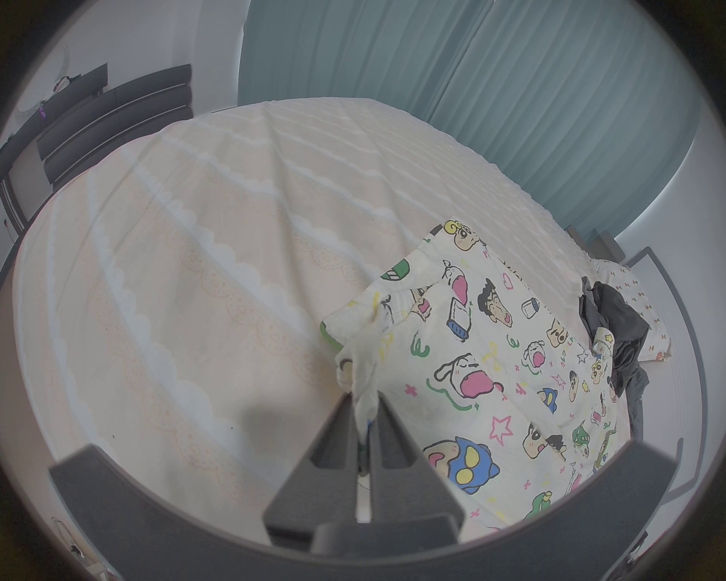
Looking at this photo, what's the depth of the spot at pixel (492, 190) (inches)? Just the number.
18.2

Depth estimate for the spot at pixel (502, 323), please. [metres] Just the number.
0.156

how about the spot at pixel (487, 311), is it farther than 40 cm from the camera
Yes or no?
No

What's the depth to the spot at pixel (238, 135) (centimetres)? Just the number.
22.4

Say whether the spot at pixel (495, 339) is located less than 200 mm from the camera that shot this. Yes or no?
Yes

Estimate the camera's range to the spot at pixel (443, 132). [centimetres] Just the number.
79.7

